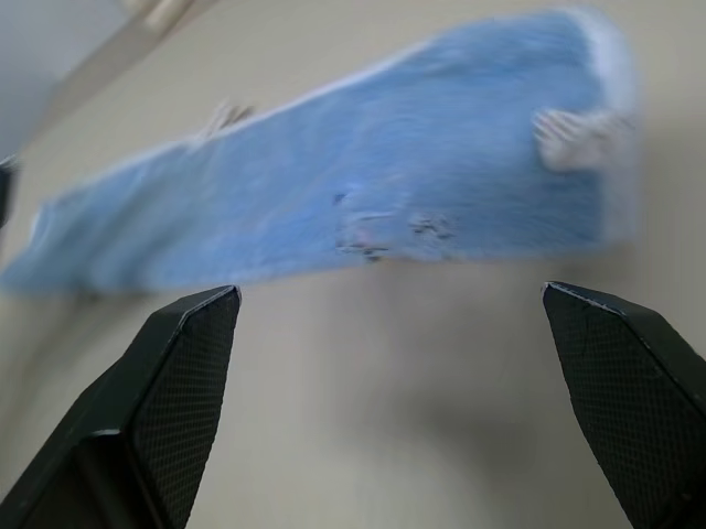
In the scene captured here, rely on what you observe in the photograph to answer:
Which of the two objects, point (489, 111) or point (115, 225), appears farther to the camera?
point (115, 225)

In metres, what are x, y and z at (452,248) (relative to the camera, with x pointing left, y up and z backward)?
(-0.036, 0.005, -0.150)

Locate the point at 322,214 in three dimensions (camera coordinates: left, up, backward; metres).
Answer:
(0.011, 0.022, -0.194)

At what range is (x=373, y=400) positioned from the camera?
0.14 meters

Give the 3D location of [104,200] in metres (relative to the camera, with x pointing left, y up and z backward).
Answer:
(0.181, 0.047, -0.323)

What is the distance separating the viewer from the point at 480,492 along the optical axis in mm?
110

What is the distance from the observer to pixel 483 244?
0.14m

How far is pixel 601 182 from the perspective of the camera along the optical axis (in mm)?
129

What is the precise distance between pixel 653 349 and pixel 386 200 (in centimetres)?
11.6

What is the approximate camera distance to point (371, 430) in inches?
5.44

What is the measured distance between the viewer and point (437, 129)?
171 millimetres

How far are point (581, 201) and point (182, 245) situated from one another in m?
0.21

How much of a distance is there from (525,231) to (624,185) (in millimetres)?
30

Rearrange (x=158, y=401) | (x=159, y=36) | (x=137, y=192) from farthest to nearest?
1. (x=159, y=36)
2. (x=137, y=192)
3. (x=158, y=401)

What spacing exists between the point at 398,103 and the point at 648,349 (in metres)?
0.15

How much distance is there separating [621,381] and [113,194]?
1.094ft

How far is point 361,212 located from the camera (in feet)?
0.58

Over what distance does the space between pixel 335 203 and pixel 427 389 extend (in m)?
0.09

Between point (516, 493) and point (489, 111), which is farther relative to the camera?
point (489, 111)

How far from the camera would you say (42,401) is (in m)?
0.28

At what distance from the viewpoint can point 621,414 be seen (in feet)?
0.24

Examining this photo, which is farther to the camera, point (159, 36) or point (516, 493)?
point (159, 36)

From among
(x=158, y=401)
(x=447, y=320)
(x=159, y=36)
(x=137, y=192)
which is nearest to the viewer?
(x=158, y=401)
